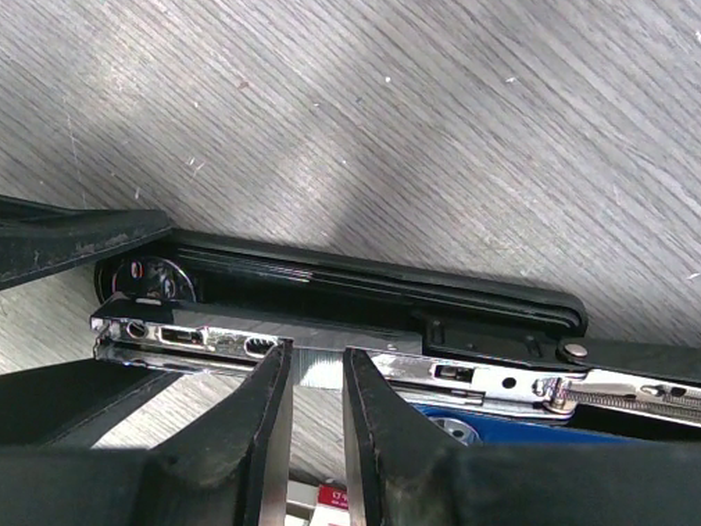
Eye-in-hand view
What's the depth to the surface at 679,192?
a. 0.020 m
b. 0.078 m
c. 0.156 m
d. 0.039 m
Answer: c. 0.156 m
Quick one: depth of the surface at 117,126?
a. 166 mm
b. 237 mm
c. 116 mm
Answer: a. 166 mm
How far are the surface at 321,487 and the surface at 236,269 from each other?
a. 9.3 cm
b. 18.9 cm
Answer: a. 9.3 cm
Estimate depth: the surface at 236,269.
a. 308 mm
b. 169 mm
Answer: b. 169 mm
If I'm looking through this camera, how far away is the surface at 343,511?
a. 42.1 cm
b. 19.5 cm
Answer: b. 19.5 cm
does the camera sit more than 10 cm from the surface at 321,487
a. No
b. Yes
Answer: b. Yes
